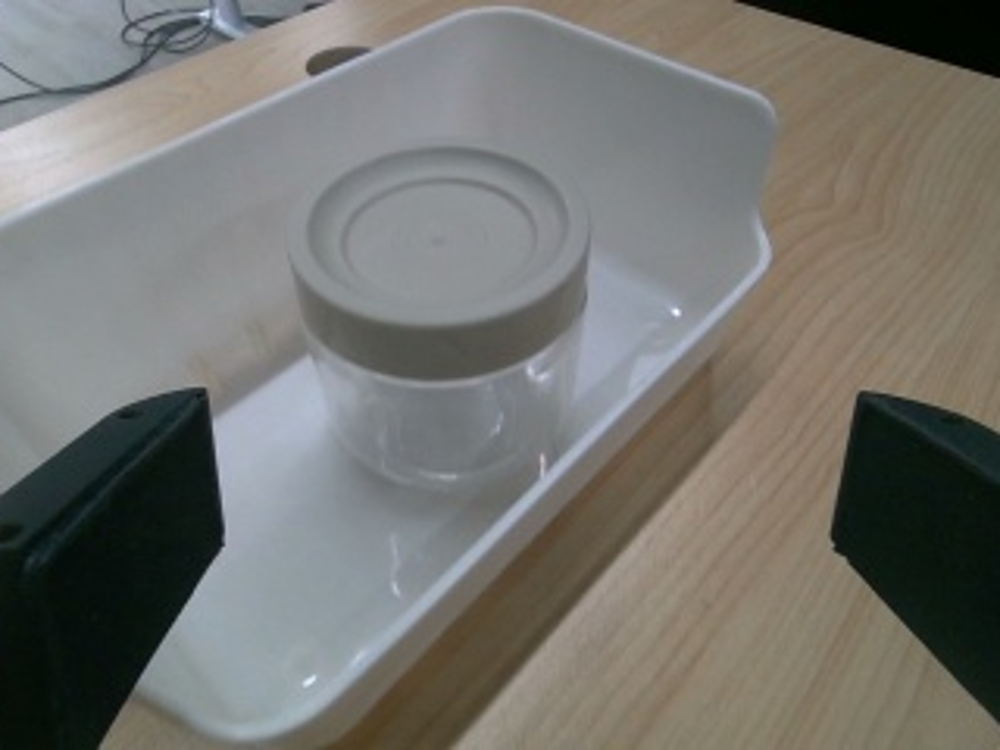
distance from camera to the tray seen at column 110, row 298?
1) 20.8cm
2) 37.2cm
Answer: 1
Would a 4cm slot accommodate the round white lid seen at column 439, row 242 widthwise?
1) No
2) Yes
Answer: 1
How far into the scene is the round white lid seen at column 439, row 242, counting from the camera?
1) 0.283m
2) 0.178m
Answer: 2
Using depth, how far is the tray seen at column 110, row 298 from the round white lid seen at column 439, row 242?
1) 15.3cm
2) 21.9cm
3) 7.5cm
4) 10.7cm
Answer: 4
